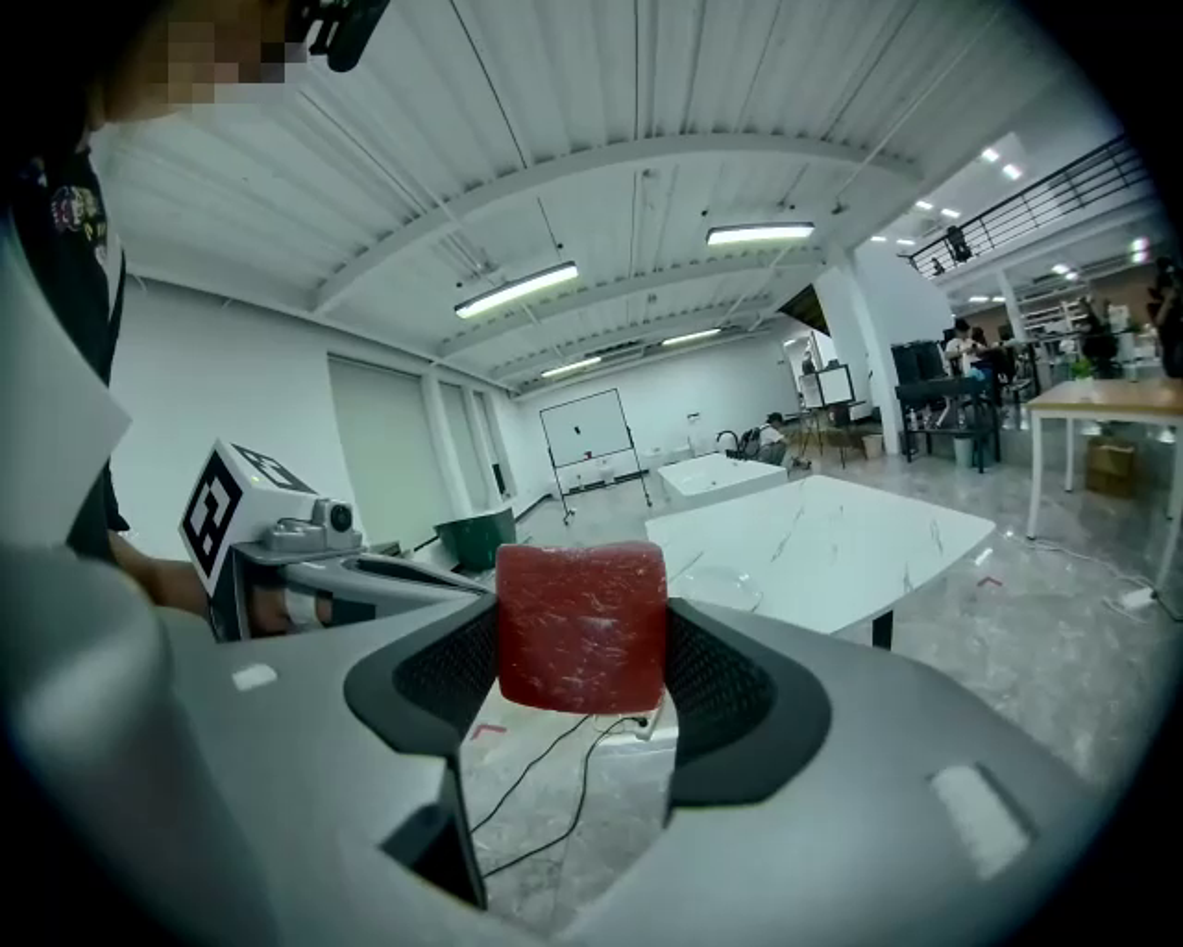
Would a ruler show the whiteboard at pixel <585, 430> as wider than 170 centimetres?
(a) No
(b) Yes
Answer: a
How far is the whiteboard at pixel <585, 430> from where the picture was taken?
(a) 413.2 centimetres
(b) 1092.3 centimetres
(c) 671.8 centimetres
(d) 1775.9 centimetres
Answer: a
